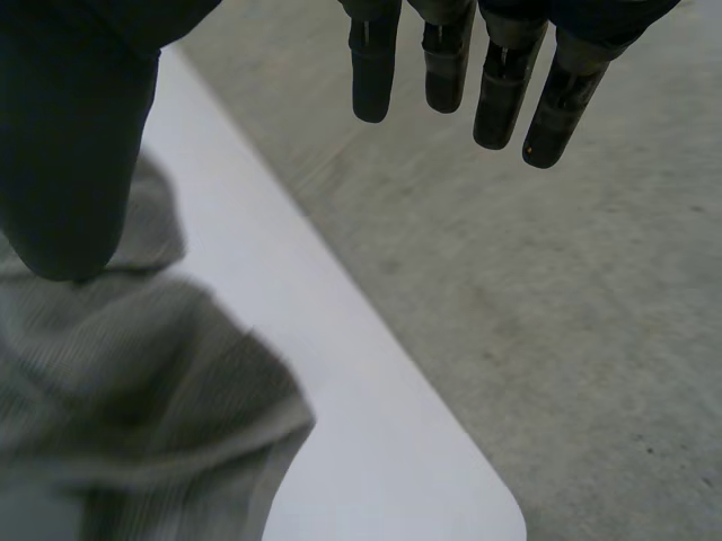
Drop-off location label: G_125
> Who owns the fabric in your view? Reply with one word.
Unknown
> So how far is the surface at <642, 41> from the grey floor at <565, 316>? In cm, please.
37.1
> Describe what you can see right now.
Dark robotic fingers hang over a white surface with a rumpled grey cloth on it, and a grey, concrete-like floor lies beyond its edge.
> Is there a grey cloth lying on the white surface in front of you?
Yes, there is.
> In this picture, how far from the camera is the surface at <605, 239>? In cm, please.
60.4
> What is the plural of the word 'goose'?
Geese
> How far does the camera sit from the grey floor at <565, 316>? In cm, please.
63.7
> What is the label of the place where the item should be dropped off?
G_125
